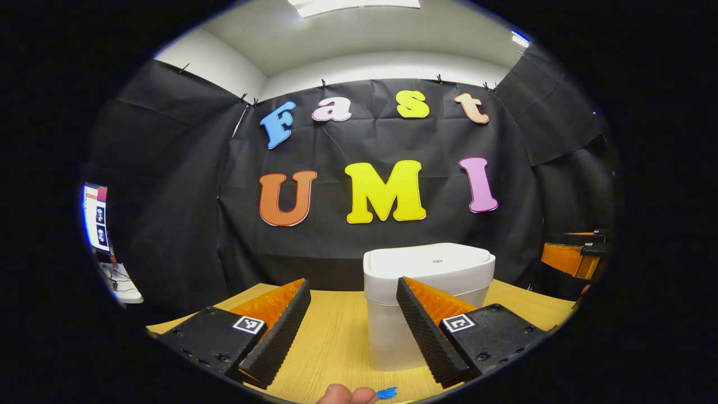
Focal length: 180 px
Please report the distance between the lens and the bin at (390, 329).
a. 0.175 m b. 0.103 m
a.
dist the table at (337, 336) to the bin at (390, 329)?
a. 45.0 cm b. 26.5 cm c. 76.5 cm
b.
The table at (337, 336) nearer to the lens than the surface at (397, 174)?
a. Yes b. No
a.
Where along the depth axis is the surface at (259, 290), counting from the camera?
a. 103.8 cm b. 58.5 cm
b.
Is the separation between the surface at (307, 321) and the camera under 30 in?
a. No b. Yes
b.
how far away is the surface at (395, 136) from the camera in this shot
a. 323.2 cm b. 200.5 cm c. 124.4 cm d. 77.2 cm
d.
